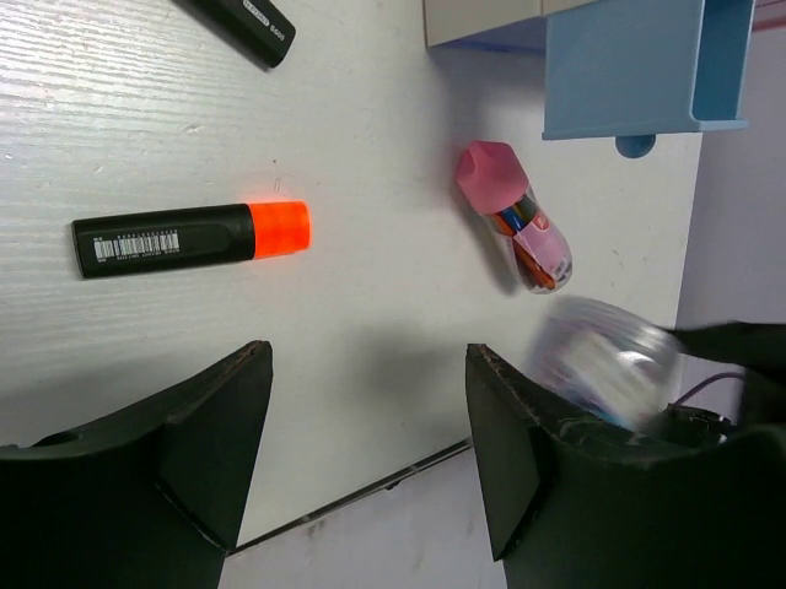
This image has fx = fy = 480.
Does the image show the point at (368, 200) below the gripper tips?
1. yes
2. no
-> 2
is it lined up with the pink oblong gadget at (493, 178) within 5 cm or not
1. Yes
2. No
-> 2
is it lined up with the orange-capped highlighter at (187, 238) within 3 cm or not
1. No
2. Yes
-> 1
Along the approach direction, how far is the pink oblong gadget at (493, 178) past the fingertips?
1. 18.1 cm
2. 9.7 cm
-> 1
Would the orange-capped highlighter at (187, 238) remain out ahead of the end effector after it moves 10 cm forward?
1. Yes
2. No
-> 2
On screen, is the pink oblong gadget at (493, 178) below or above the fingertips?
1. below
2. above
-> 2
